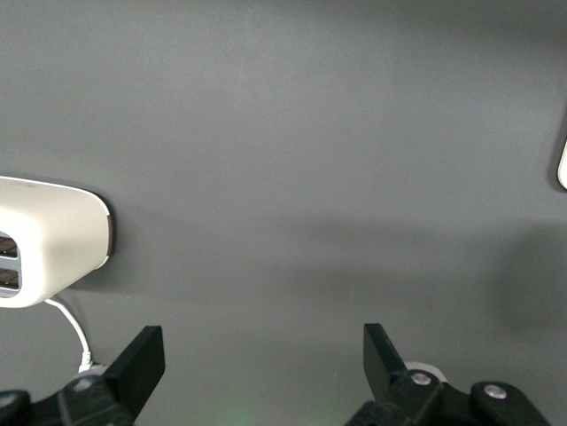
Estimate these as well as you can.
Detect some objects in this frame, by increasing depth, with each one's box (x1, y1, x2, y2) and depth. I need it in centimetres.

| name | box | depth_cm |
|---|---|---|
| white object | [0, 177, 112, 308] | 42.2 |
| white object | [44, 299, 93, 374] | 61.3 |

